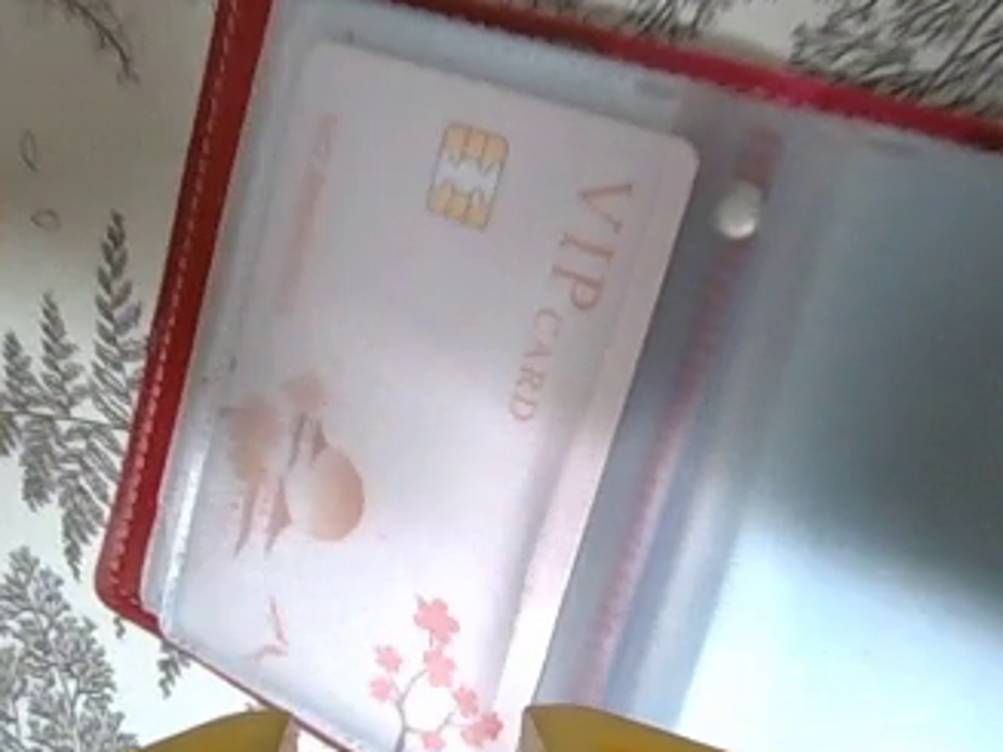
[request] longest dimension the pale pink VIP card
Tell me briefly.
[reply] close to 9.4 centimetres
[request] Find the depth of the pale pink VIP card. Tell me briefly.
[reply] Estimated at 16.0 centimetres.
